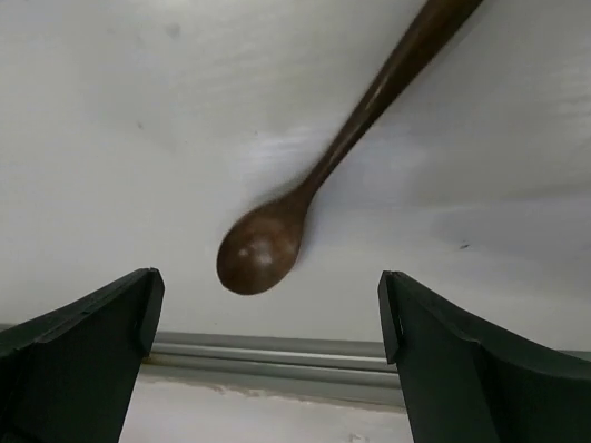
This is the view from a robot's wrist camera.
What's the camera's distance to the surface at (296, 187) in cm? No need to be exact.
=> approximately 17cm
Estimate depth: the surface at (119, 138). I need it in cm. No need to be exact.
=> approximately 19cm
Depth of the surface at (194, 85) from the viewer in cm? No need to be exact.
=> approximately 16cm
What's the distance to the surface at (137, 180) from the camera position in cm? No need to be exact.
=> approximately 20cm
